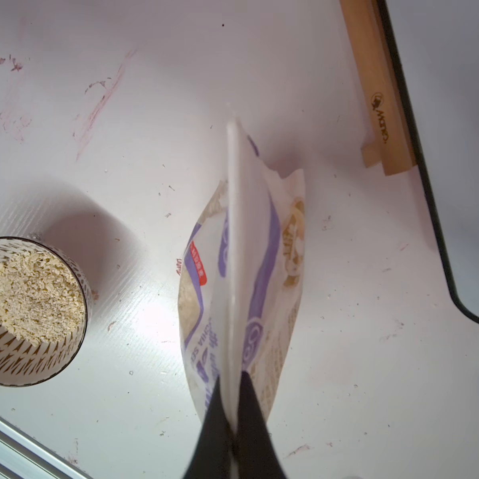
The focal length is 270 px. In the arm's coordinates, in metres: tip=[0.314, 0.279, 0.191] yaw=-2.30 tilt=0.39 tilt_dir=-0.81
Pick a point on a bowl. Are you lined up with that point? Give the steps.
Bowl: pixel (4, 360)
Going straight down, the gripper lands at: (225, 275)
Error right in the picture ≈ -0.188 m
Error up in the picture ≈ -0.060 m
Picture right, in the arm's axes = (cos(yaw), sin(yaw)) = (cos(-2.30), sin(-2.30)) = (-0.666, -0.746)
Picture up, in the arm's axes = (-sin(yaw), cos(yaw)) = (0.746, -0.666)
Move = error right * picture right + error up * picture up = -0.188 * (-0.666, -0.746) + (-0.060) * (0.746, -0.666) = (0.080, 0.180) m
New position = tip + move = (0.314, 0.279) + (0.080, 0.180) = (0.394, 0.459) m
Distance to move = sqrt(0.080^2 + 0.180^2) = 0.197 m
Lined up (within 0.02 m)? 0.197 >= 0.02, so no
